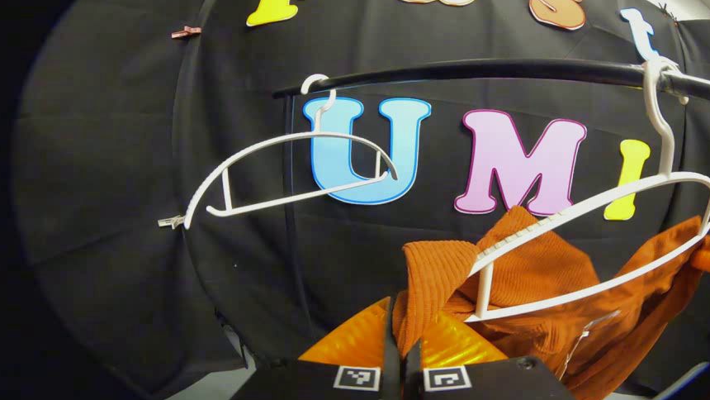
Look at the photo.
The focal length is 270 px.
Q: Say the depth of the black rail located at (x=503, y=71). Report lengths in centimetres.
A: 15.4
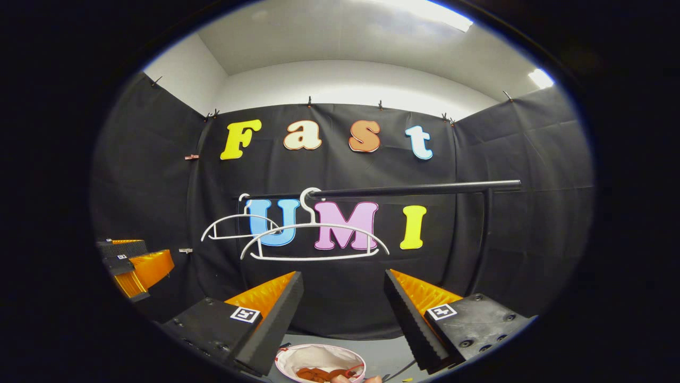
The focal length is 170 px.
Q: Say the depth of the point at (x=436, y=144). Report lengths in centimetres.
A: 106.4
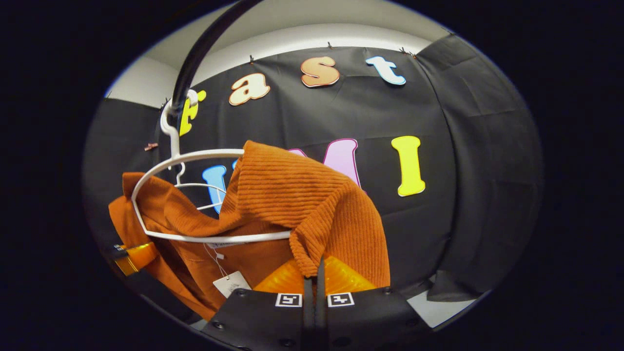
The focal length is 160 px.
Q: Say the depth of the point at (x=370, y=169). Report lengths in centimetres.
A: 61.5
